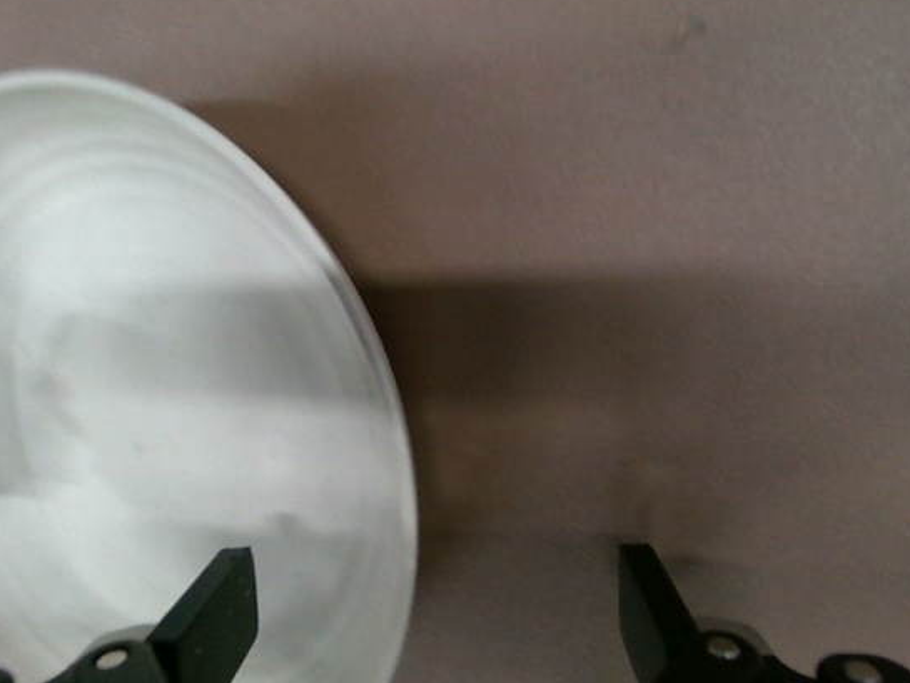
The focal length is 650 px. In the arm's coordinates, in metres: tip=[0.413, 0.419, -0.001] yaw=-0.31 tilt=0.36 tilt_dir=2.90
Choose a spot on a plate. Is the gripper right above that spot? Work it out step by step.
Plate: at (144, 338)
Spot straight below the gripper: (438, 558)
Offset right in the image ≈ -0.088 m
Offset up in the image ≈ 0.054 m
Image right, in the arm's axes = (cos(yaw), sin(yaw)) = (cos(-0.31), sin(-0.31)) = (0.952, -0.305)
Image up, in the arm's axes = (-sin(yaw), cos(yaw)) = (0.305, 0.952)
Move = offset right · image right + offset up · image up = -0.088 · (0.952, -0.305) + 0.054 · (0.305, 0.952) = (-0.067, 0.078) m
Target = tip + move = (0.413, 0.419) + (-0.067, 0.078) = (0.346, 0.497) m
Distance to move = √((-0.067)² + 0.078²) = 0.103 m
Lined up (within 0.02 m)? 0.103 ≥ 0.02, so no
